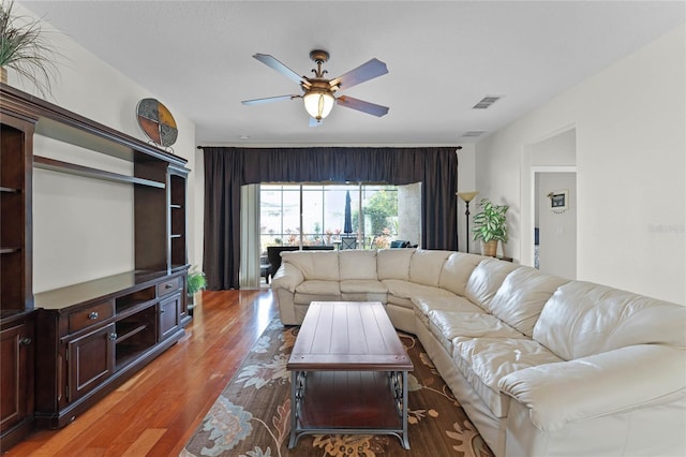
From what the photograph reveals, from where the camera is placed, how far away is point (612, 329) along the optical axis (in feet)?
5.87

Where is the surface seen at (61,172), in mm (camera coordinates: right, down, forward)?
(-2173, -435, 2602)

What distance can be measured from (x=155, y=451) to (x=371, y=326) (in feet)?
5.00

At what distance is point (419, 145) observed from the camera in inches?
243

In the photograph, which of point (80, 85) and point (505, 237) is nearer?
point (80, 85)

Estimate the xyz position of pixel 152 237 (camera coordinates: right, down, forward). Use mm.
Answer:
(-1991, 95, 3525)

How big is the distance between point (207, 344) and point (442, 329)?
235 centimetres

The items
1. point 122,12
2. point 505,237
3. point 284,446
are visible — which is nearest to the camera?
point 284,446

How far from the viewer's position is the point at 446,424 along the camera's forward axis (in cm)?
210

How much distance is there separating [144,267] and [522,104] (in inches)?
187

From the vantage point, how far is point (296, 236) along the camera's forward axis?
6.40 meters

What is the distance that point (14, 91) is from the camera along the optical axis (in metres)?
1.83

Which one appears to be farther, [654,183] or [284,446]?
[654,183]

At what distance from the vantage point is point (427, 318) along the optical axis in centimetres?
308

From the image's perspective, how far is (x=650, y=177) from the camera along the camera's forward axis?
2736 mm

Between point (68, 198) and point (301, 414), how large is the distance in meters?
2.49

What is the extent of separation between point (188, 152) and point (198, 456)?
13.2 feet

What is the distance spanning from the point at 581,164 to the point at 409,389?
292 centimetres

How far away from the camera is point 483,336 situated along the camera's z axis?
2.38 m

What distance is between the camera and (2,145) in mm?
1932

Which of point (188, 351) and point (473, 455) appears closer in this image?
point (473, 455)

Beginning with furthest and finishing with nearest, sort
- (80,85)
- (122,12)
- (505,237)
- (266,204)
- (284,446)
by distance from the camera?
(266,204), (505,237), (80,85), (122,12), (284,446)

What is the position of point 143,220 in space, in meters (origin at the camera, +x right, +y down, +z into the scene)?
(-2.11, -0.08, 3.55)
